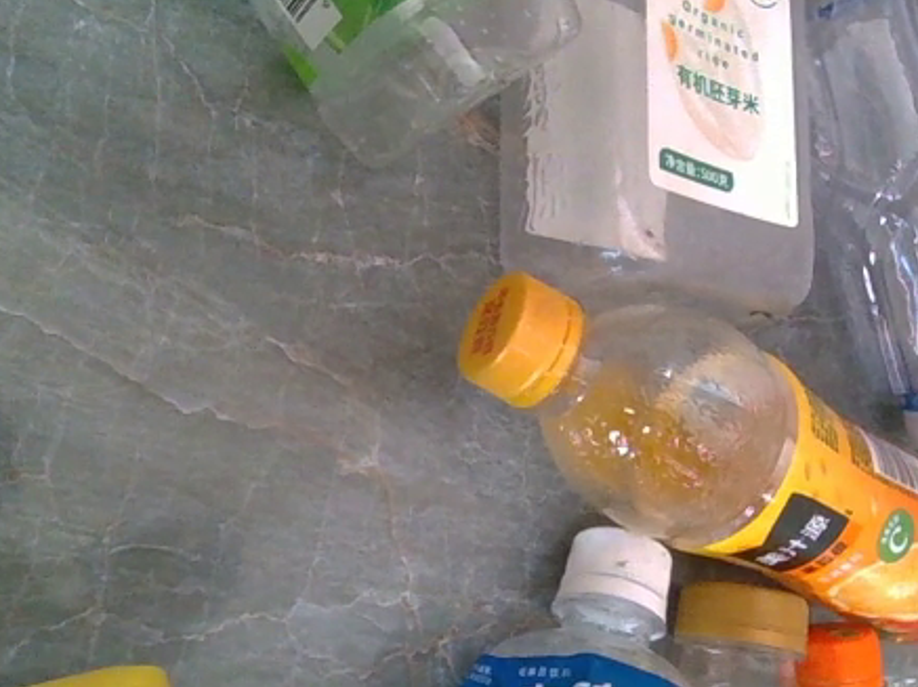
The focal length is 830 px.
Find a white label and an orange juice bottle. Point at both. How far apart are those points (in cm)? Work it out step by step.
White label: at (719, 1), depth: about 23.3 cm
Orange juice bottle: at (683, 431), depth: about 20.7 cm
Difference in the image plane: about 12.1 cm
Depth difference = 23.3 - 20.7 = 2.6 cm
Distance = sqrt(difference in the image plane^2 + depth difference^2) = sqrt(12.1^2 + 2.6^2) = 12.4 cm
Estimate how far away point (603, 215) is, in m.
0.205
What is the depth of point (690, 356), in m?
0.213
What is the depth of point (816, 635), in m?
0.268
